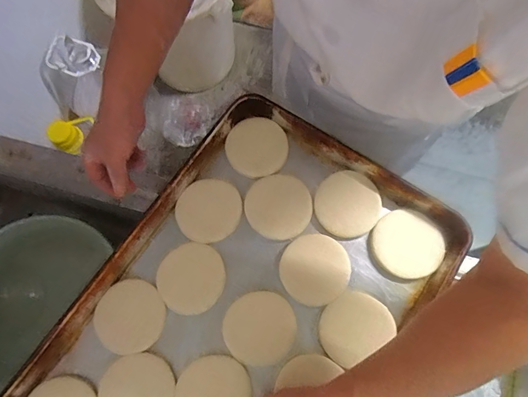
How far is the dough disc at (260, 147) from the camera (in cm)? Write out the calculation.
Opposite edges: (224, 147), (288, 147)
True size ≈ 10.5 cm
Apparent size = 288 - 224 = 64 px
Focal length ≈ 370 px
Distance = focal length × true size / apparent size = 370 × 10.5 / 64 = 60.7 cm
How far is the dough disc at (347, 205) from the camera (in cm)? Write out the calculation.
Opposite edges: (347, 170), (347, 239)
True size ≈ 10.5 cm
Apparent size = 239 - 170 = 69 px
Distance = focal length × true size / apparent size = 370 × 10.5 / 69 = 56.3 cm
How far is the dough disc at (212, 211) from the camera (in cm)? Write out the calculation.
Opposite edges: (174, 211), (242, 211)
True size ≈ 10.4 cm
Apparent size = 242 - 174 = 68 px
Distance = focal length × true size / apparent size = 370 × 10.4 / 68 = 56.6 cm
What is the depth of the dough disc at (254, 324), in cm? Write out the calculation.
Opposite edges: (260, 291), (260, 367)
True size ≈ 10.7 cm
Apparent size = 367 - 291 = 76 px
Distance = focal length × true size / apparent size = 370 × 10.7 / 76 = 52.1 cm
